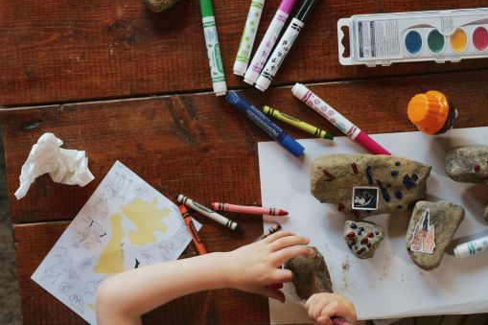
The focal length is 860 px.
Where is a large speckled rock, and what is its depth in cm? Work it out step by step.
Location: (368, 174)
Endpoints: (311, 179), (425, 184)
Size in the image = √((425 − 311)² + (184 − 179)²) = 114 px
True size ≈ 12.8 cm
Depth = focal length × true size ÷ size in the image = 860 × 12.8 ÷ 114 = 96.6 cm
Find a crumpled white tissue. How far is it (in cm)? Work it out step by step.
Location: (54, 164)
Endpoints: (22, 167), (87, 161)
Size in the image = √((87 − 22)² + (167 − 161)²) = 65 px
True size ≈ 7.4 cm
Depth = focal length × true size ÷ size in the image = 860 × 7.4 ÷ 65 = 97.9 cm
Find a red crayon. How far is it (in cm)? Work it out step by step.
Location: (248, 209)
Endpoints: (212, 206), (288, 213)
Size in the image = √((288 − 212)² + (213 − 206)²) = 76 px
True size ≈ 8.7 cm
Depth = focal length × true size ÷ size in the image = 860 × 8.7 ÷ 76 = 98.4 cm
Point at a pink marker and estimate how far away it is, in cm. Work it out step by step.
Location: (336, 119)
Endpoints: (293, 86), (390, 153)
Size in the image = √((390 − 293)² + (153 − 86)²) = 118 px
True size ≈ 13.4 cm
Depth = focal length × true size ÷ size in the image = 860 × 13.4 ÷ 118 = 97.7 cm
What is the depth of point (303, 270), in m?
0.969
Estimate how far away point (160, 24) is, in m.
0.993
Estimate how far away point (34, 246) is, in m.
1.002
